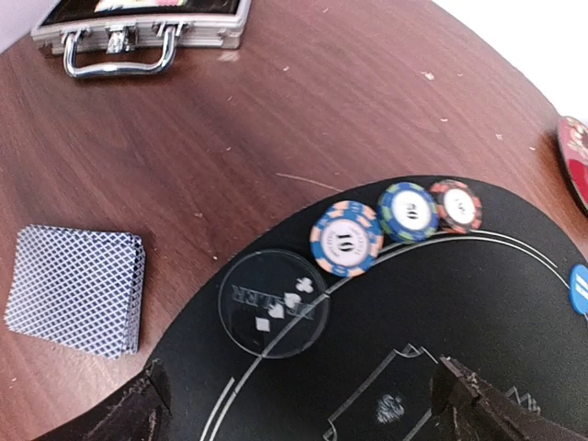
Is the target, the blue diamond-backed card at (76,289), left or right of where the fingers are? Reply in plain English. Relative to the end effector, the blue diamond-backed card at (76,289) falls on the left.
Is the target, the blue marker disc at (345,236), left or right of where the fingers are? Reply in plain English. Relative to the end effector, the blue marker disc at (345,236) falls on the right.
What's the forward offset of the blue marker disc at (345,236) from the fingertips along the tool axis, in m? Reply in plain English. The remaining forward travel before the fingers are even with the blue marker disc at (345,236) is 0.099m.
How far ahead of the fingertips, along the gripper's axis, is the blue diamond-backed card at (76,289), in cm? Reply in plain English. The approach-axis offset between the TCP and the blue diamond-backed card at (76,289) is 5.0cm.
